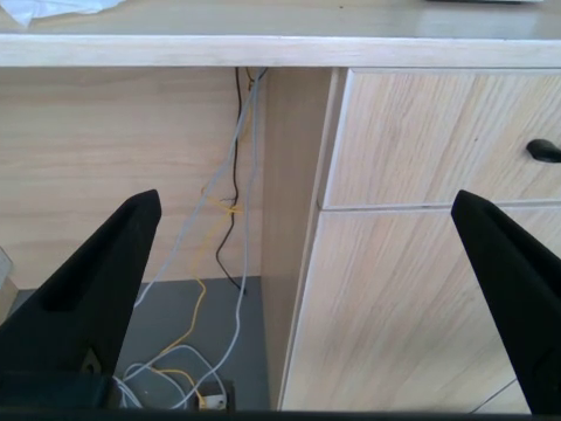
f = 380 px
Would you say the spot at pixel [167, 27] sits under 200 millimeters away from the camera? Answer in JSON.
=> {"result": false}
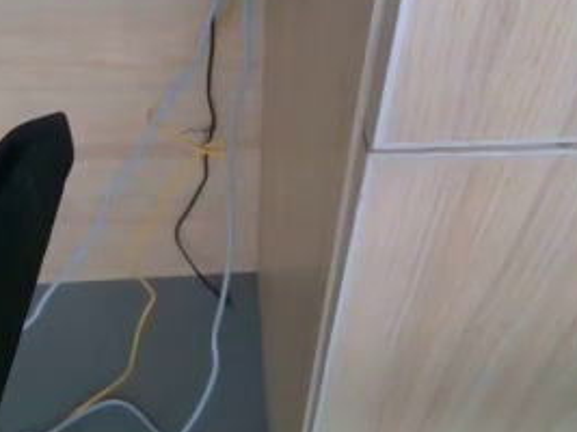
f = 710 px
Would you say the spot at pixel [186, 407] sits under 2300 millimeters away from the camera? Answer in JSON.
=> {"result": true}
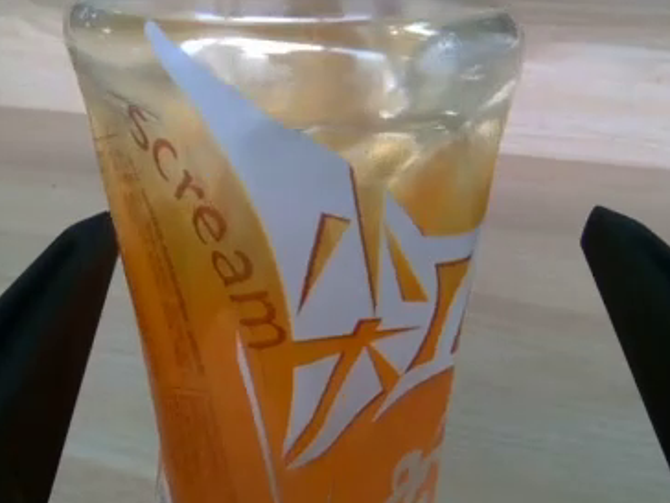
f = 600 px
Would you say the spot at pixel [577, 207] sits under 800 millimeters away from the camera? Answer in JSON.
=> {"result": true}
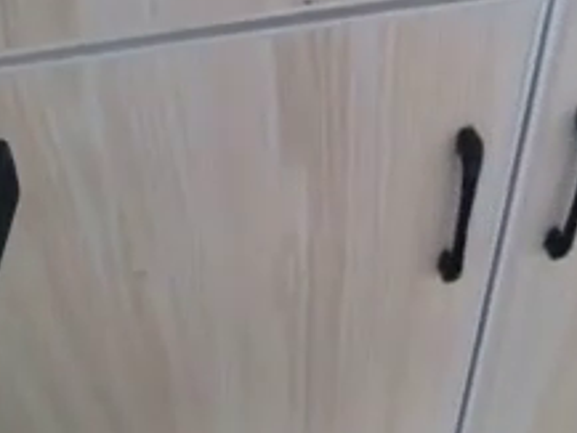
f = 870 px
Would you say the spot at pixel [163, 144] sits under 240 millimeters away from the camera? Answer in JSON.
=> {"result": false}
